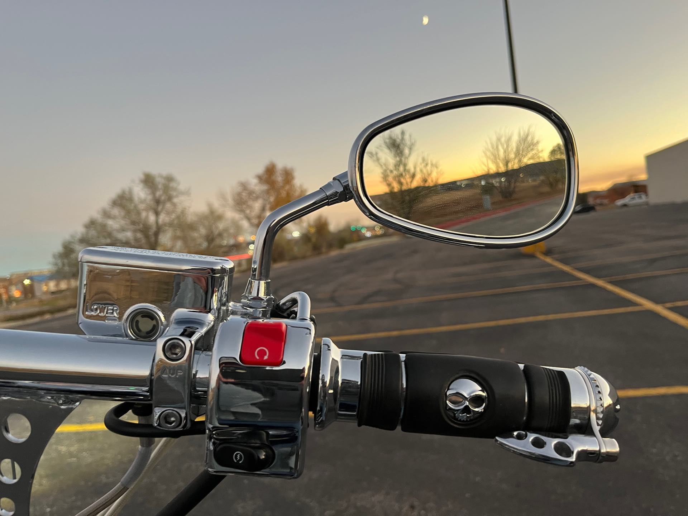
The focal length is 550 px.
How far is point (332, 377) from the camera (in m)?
0.25
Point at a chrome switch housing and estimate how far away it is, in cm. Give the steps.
Position in the image: (259, 403)
Opposite edges: (249, 473), (270, 319)
Size in pixels = sqrt((270 - 249)^2 + (473 - 319)^2) = 155 px
True size ≈ 6.5 cm
Depth = focal length * true size / size in pixels = 550 * 6.5 / 155 = 23.1 cm
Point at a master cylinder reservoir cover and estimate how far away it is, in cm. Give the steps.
Position in the image: (148, 290)
Opposite edges: (80, 294), (231, 285)
Size in pixels = sqrt((231 - 80)^2 + (294 - 285)^2) = 151 px
True size ≈ 8.2 cm
Depth = focal length * true size / size in pixels = 550 * 8.2 / 151 = 29.9 cm
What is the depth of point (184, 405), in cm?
24.2
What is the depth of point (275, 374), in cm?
22.8
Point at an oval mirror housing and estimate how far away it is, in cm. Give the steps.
Position in the image: (468, 170)
Opposite edges: (349, 170), (576, 170)
Size in pixels = 576 - 349 = 227 px
True size ≈ 12.8 cm
Depth = focal length * true size / size in pixels = 550 * 12.8 / 227 = 31.0 cm
